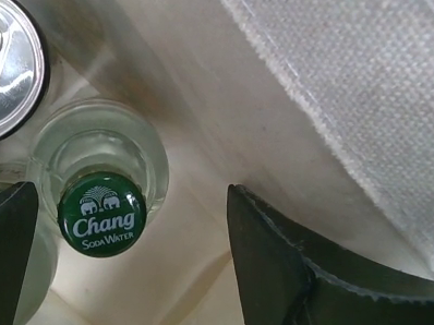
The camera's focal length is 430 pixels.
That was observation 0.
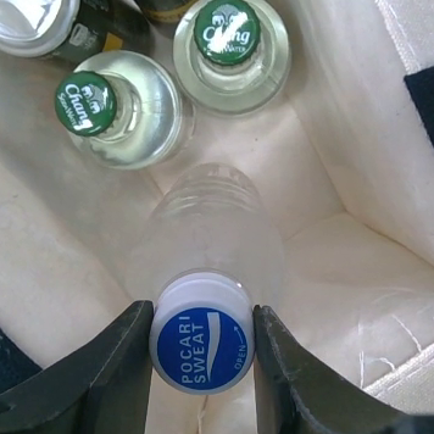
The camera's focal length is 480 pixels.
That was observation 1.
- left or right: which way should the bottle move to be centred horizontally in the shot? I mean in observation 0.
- Right.
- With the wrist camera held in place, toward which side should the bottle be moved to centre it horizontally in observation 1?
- Right.
